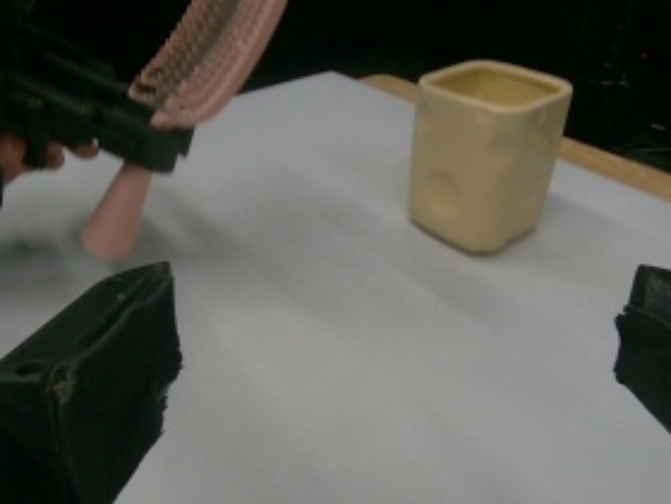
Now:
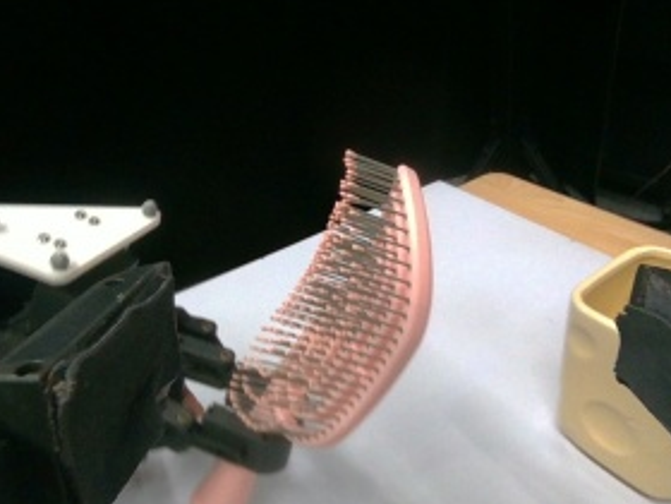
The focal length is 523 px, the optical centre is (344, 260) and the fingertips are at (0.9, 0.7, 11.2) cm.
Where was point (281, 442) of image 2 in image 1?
[172, 137]
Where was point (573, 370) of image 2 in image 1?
[420, 149]
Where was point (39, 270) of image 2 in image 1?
out of view
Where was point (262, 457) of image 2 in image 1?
[155, 150]
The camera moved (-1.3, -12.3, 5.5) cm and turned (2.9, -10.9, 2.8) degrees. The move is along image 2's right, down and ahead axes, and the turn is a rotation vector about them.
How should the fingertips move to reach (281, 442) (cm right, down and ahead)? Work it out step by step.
Match in image 1: (172, 137)
Lens distortion: small
With the camera's turn undone = (172, 137) rotated by (-2.9, 10.9, -2.8) degrees = (273, 175)
Shift in y = 175 - 442 = -267 px
Pixels from centre = 175 - 260 = -85 px
Depth = (focal length × move down - pixels from centre × move ahead) / shift = (523 × (-12.3) - (-85) × 5.5) / (-267) = (-6432.9 - (-467.5)) / (-267) = -5965.4 / (-267) = 22.3 cm
Right of the camera = (x - centre x) × depth / focal length = (281 - 344) × 22.3 / 523 = -2.7 cm
Down from the camera = (y - centre y) × depth / focal length = (442 - 260) × 22.3 / 523 = 7.8 cm
From the fingertips = (right, down, depth) - fingertips = (-2.7, 7.8, 22.3) - (0.9, 0.7, 11.2) = (-3.6, 7.1, 11.1) cm
Between the fingers? no
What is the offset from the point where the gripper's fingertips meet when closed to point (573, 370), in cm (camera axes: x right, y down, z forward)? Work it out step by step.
Match in image 1: (420, 149)
Lens distortion: small
With the camera's turn undone = (420, 149) rotated by (-2.9, 10.9, -2.8) degrees = (519, 166)
Shift in y = 166 - 370 = -204 px
Pixels from centre = 166 - 260 = -94 px
Depth = (focal length × move down - pixels from centre × move ahead) / shift = (523 × (-12.3) - (-94) × 5.5) / (-204) = (-6432.9 - (-517)) / (-204) = -5915.9 / (-204) = 29.0 cm
Right of the camera = (x - centre x) × depth / focal length = (573 - 344) × 29.0 / 523 = 12.7 cm
Down from the camera = (y - centre y) × depth / focal length = (370 - 260) × 29.0 / 523 = 6.1 cm
From the fingertips = (right, down, depth) - fingertips = (12.7, 6.1, 29.0) - (0.9, 0.7, 11.2) = (11.8, 5.4, 17.8) cm
Between the fingers? no
